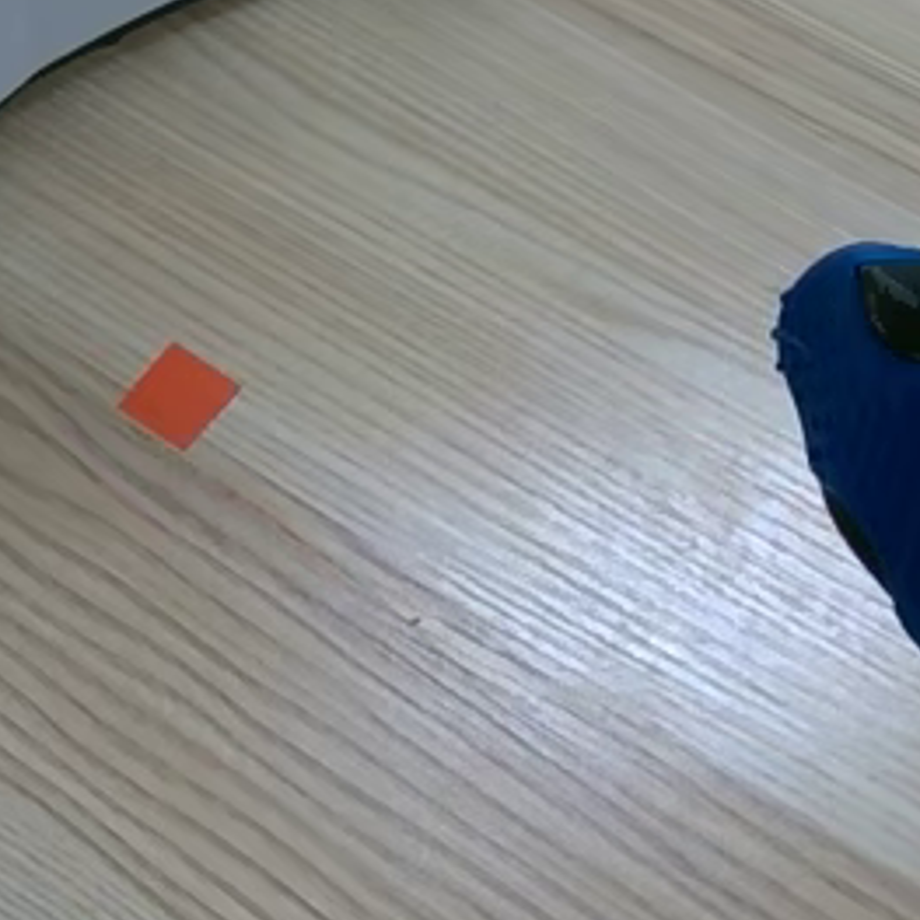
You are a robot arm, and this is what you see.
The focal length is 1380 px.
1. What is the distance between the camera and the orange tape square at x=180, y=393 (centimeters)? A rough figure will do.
30 cm.
